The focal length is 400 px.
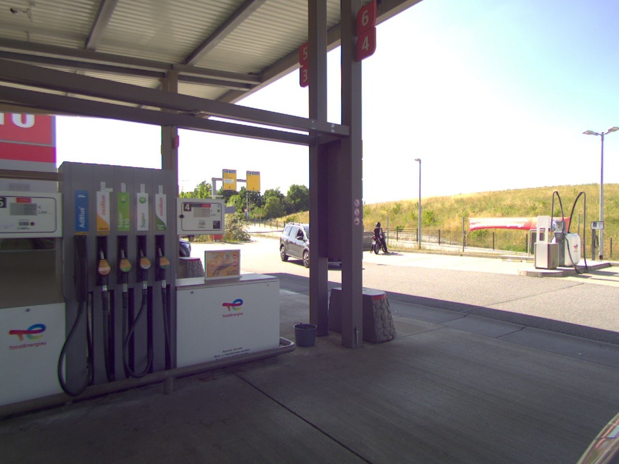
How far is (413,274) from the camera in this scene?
12.6m

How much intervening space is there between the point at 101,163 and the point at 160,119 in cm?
103

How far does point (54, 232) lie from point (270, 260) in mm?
14642

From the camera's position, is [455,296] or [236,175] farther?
[236,175]

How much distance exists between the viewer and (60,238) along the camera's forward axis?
3352mm

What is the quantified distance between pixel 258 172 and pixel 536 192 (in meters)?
38.9

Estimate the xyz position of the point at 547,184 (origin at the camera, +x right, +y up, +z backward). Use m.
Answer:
(36.33, 7.01, -60.79)

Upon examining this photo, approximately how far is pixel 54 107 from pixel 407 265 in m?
13.8

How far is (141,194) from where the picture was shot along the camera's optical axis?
3.63 meters

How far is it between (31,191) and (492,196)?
2239 inches

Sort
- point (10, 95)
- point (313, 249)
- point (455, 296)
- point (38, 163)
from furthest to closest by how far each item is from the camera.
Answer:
point (38, 163) > point (455, 296) > point (313, 249) > point (10, 95)

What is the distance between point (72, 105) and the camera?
146 inches

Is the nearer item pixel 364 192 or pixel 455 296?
pixel 364 192

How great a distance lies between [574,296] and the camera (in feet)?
28.5

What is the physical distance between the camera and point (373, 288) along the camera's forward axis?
984 cm

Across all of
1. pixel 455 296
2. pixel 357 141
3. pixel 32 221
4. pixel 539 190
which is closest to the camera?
pixel 32 221

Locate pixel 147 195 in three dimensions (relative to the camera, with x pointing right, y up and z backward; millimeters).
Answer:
(-1512, 332, -3657)

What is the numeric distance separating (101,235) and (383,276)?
380 inches

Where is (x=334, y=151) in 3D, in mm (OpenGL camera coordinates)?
(357, 1097, -5561)

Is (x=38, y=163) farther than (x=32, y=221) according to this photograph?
Yes

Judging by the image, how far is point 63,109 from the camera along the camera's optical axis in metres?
3.74

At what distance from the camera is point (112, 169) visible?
11.5 feet

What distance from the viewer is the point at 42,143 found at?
25207mm
